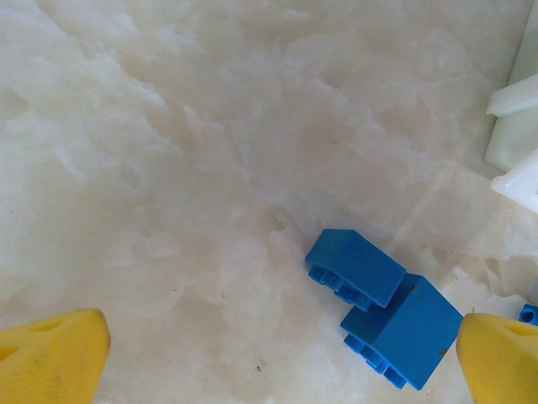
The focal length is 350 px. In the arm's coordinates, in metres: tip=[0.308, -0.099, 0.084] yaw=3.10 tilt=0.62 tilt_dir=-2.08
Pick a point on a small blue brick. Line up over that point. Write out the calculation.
Small blue brick: pixel (346, 263)
Going straight down, the gripper lands at: (234, 288)
Error right in the picture ~ 0.039 m
Error up in the picture ~ 0.014 m
Picture right, in the arm's axes = (cos(yaw), sin(yaw)) = (cos(3.10), sin(3.10)) = (-0.999, 0.042)
Picture up, in the arm's axes = (-sin(yaw), cos(yaw)) = (-0.042, -0.999)
Move = error right * picture right + error up * picture up = 0.039 * (-0.999, 0.042) + 0.014 * (-0.042, -0.999) = (-0.040, -0.012) m
New position = tip + move = (0.308, -0.099) + (-0.040, -0.012) = (0.268, -0.111) m
Distance to move = sqrt((-0.040)**2 + (-0.012)**2) = 0.042 m
Already lined up (within 0.02 m)? 0.042 >= 0.02, so no
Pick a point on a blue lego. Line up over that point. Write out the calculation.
Blue lego: pixel (534, 315)
Going straight down, the gripper lands at: (234, 288)
Error right in the picture ~ 0.165 m
Error up in the picture ~ -0.019 m
Picture right, in the arm's axes = (cos(yaw), sin(yaw)) = (cos(3.10), sin(3.10)) = (-0.999, 0.042)
Picture up, in the arm's axes = (-sin(yaw), cos(yaw)) = (-0.042, -0.999)
Move = error right * picture right + error up * picture up = 0.165 * (-0.999, 0.042) + (-0.019) * (-0.042, -0.999) = (-0.164, 0.026) m
New position = tip + move = (0.308, -0.099) + (-0.164, 0.026) = (0.144, -0.073) m
Distance to move = sqrt((-0.164)**2 + 0.026**2) = 0.166 m
Already lined up (within 0.02 m)? 0.166 >= 0.02, so no
